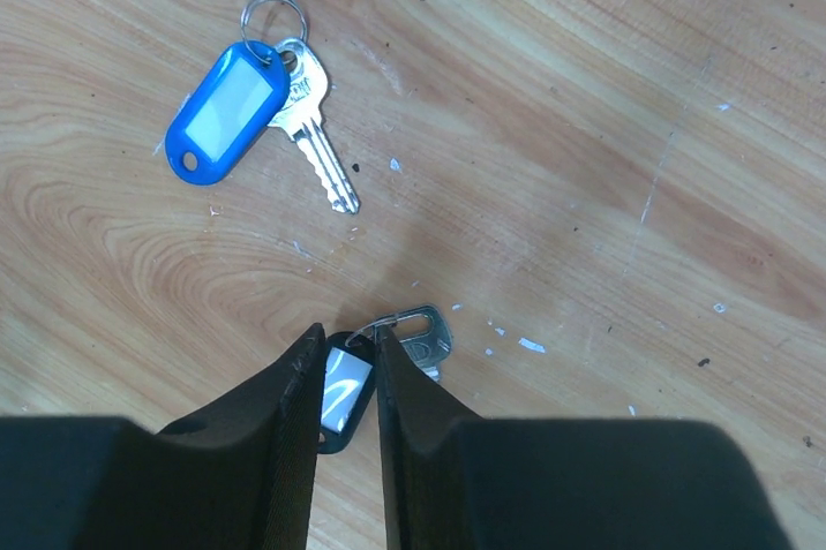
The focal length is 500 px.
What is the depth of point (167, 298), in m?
0.170
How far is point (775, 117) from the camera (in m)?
0.130
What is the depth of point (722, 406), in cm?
15.1
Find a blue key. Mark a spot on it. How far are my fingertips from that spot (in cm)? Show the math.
Where the fingertips would meet: at (349, 339), depth: about 14.9 cm
Blue key: at (239, 97), depth: about 14.4 cm
Ahead = object depth - fingertip depth = 14.4 - 14.9 = -0.5 cm
Right of the fingertips: about -3.2 cm
Down from the fingertips: about -7.1 cm
Total distance = sqrt(ahead^2 + right^2 + down^2) = sqrt((-0.5)^2 + (-3.2)^2 + (-7.1)^2) = 7.8 cm
